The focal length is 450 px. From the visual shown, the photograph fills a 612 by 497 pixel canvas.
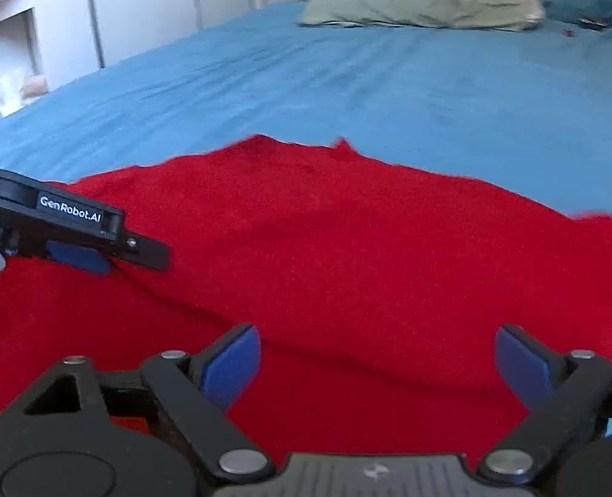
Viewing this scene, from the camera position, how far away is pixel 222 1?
151.0 centimetres

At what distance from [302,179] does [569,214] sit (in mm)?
193

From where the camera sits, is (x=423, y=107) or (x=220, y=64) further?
(x=220, y=64)

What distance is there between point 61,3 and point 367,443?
1235 mm

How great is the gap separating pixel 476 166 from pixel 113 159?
1.224 feet

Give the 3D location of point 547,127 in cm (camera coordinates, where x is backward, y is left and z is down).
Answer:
(-38.8, -23.7, -12.1)

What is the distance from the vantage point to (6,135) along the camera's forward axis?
0.63 metres

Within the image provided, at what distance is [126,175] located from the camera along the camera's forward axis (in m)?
0.40

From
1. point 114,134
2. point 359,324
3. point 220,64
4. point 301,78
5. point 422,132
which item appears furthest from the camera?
point 220,64

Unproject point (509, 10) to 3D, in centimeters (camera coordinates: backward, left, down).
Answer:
(-88.8, -47.1, -57.7)

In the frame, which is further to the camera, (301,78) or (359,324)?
(301,78)

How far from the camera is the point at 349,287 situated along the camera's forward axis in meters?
0.23

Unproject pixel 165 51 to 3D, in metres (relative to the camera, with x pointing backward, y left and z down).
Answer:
(-1.029, 0.374, -0.491)

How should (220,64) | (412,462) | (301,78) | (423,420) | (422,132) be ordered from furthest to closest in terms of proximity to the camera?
(220,64)
(301,78)
(422,132)
(423,420)
(412,462)

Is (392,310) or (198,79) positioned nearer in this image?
(392,310)

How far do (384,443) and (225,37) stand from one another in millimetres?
1150

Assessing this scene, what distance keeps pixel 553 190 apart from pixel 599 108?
0.787 feet

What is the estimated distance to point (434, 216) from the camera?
268 millimetres

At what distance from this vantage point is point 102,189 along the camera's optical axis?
1.246ft

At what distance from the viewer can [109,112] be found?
638mm

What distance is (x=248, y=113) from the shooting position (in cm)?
53.3

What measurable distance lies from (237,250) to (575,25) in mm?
1191

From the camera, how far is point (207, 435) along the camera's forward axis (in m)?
0.07
